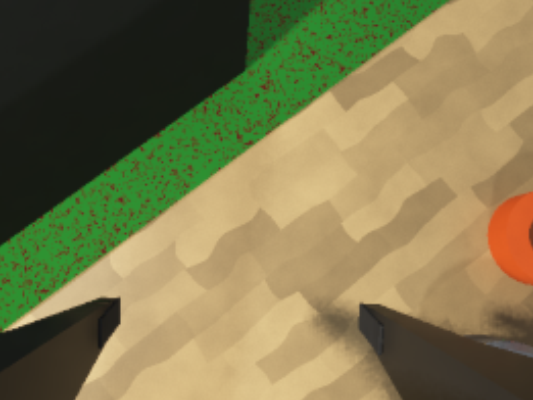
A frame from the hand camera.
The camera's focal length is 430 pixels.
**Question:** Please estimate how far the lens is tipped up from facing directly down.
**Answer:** 11°

